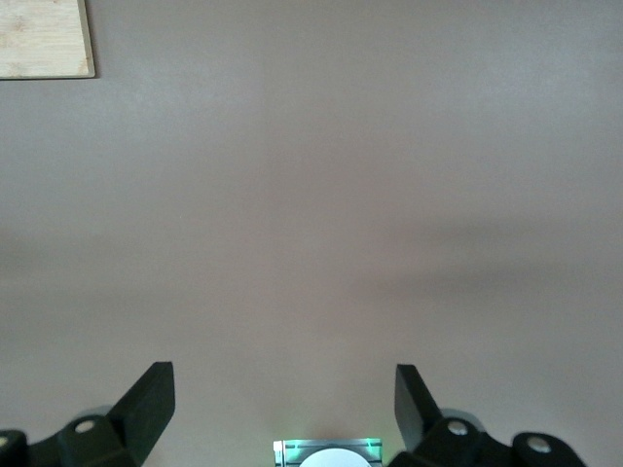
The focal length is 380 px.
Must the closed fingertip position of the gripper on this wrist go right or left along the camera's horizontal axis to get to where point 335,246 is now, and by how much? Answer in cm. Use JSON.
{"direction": "right", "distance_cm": 4.4}

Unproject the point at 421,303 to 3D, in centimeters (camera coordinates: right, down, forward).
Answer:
(17.5, 11.1, 61.4)

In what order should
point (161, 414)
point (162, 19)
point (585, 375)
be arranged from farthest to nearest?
point (585, 375), point (162, 19), point (161, 414)

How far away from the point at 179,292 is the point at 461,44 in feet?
1.841

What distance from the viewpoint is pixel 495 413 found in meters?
0.667

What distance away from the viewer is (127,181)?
56.4 centimetres

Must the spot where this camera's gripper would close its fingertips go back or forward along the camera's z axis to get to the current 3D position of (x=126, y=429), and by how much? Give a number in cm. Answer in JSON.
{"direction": "back", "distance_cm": 5.1}

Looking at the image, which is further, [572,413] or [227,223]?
[572,413]

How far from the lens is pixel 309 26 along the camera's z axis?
1.680 ft

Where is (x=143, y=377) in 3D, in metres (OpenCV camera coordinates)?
(-0.061, 0.051, 0.135)

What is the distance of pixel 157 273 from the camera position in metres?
0.601

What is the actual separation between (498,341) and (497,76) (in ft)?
1.384

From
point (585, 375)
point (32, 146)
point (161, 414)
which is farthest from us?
point (585, 375)

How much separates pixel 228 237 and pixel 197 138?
6.09 inches

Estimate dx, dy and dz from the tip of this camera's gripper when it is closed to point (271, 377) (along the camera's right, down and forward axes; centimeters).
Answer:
(-6.3, 18.7, 48.5)

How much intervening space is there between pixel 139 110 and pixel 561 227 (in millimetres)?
659

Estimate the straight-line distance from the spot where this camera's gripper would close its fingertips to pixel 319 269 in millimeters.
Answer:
436

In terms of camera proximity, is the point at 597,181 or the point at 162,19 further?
the point at 597,181

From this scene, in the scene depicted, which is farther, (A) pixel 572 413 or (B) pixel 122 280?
(A) pixel 572 413

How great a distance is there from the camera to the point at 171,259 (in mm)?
595

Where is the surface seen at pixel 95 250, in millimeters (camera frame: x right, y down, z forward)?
(-344, 24, 591)

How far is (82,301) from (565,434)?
0.877 meters

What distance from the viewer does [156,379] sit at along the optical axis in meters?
0.132

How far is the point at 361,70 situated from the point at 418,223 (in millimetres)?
239

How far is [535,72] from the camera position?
52.7cm

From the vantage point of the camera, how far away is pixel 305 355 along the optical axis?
2.092ft

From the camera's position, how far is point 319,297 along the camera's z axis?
24.06 inches
